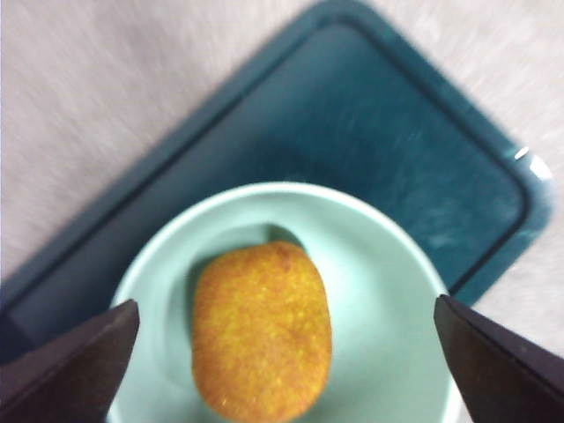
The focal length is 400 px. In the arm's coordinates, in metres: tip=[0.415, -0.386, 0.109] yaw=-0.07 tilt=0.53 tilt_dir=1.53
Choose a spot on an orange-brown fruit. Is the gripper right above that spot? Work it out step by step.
Orange-brown fruit: pixel (262, 330)
Spot straight below the gripper: (293, 303)
Offset right in the image ≈ -0.011 m
Offset up in the image ≈ -0.009 m
Image right, in the arm's axes = (cos(yaw), sin(yaw)) = (cos(-0.07), sin(-0.07)) = (0.998, -0.070)
Image up, in the arm's axes = (-sin(yaw), cos(yaw)) = (0.070, 0.998)
Move = offset right × image right + offset up × image up = -0.011 × (0.998, -0.070) + (-0.009) × (0.070, 0.998) = (-0.012, -0.008) m
New position = tip + move = (0.415, -0.386) + (-0.012, -0.008) = (0.403, -0.394) m
Distance to move = √((-0.012)² + (-0.008)²) = 0.014 m
Lined up (within 0.02 m)? 0.014 < 0.02, so yes
